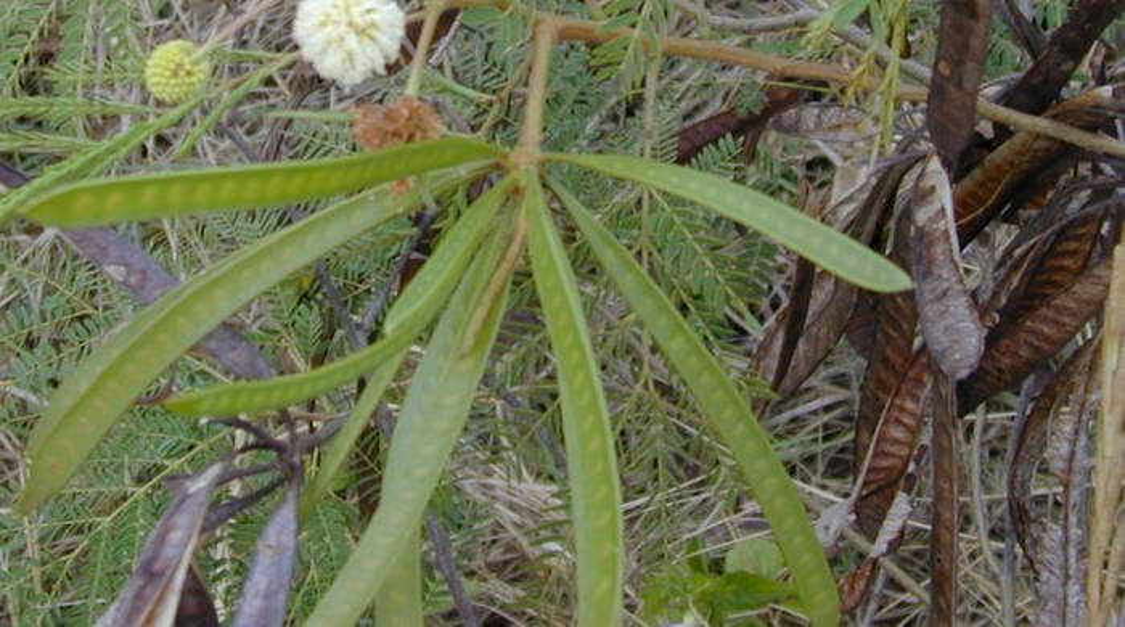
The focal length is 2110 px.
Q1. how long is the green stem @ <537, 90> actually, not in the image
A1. roughly 3.9 centimeters

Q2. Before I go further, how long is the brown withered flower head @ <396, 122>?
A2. roughly 2.1 centimeters

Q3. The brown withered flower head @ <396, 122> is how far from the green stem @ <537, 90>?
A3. roughly 5.6 centimeters

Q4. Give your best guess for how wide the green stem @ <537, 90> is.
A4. roughly 0.5 centimeters

